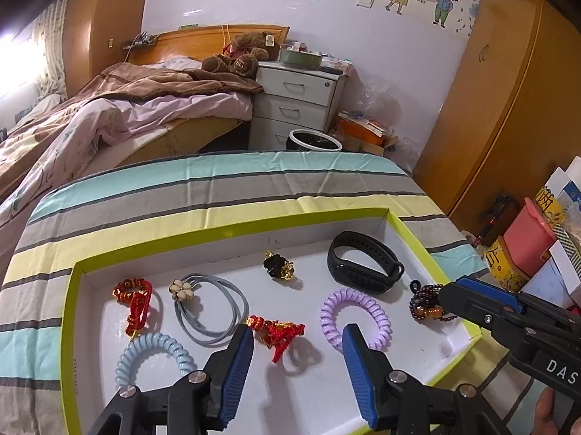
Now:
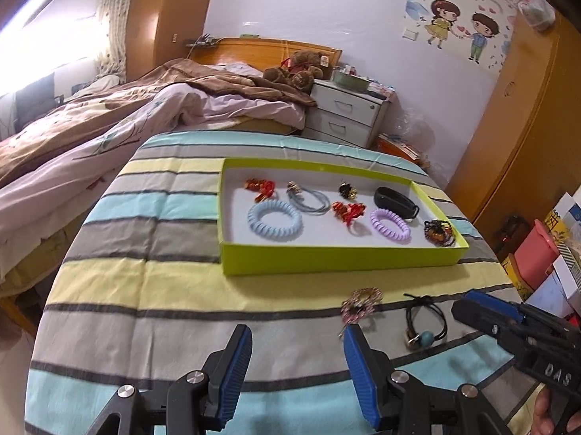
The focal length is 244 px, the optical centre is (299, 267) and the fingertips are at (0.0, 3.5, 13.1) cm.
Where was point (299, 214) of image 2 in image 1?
[187, 357]
